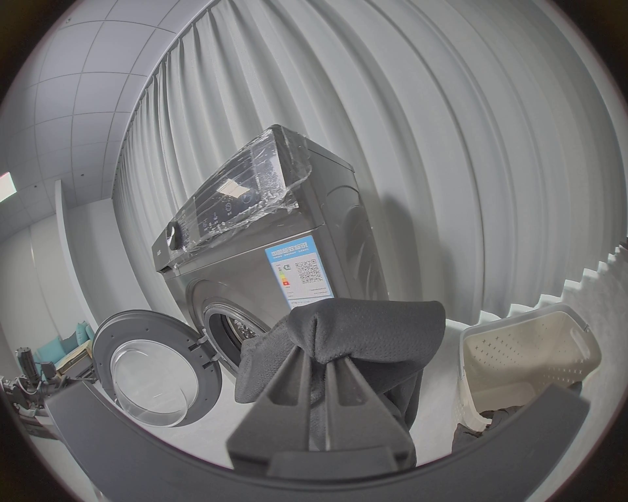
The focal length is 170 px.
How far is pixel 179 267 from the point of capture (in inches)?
13.51

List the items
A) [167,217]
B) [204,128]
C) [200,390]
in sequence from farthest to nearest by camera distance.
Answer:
[167,217] → [204,128] → [200,390]

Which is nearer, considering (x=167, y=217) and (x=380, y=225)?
(x=380, y=225)

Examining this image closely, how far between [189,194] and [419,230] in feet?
4.461

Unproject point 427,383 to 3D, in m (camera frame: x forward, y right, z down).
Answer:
(0.500, 0.459, 0.542)

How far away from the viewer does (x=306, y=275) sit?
0.196 meters

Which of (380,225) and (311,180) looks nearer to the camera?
(311,180)

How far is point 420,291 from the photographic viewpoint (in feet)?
2.171

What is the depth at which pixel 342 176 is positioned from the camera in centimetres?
34.2

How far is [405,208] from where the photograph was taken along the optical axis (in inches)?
23.30

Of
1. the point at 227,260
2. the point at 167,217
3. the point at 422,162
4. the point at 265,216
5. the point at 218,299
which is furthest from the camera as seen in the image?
the point at 167,217

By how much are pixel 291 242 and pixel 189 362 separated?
0.557 metres

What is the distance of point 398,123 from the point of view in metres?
0.516

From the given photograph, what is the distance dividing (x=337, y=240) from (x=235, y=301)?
22.9cm

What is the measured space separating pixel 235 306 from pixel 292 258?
0.202m

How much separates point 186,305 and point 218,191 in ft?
1.330

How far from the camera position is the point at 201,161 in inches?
34.22

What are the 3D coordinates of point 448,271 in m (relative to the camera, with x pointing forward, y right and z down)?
(0.645, 0.611, 0.093)

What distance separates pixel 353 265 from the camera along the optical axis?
25.4 cm

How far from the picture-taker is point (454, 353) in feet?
1.816

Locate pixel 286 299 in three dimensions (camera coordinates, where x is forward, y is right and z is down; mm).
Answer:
(223, -38, 65)

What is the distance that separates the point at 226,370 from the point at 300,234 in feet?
2.033
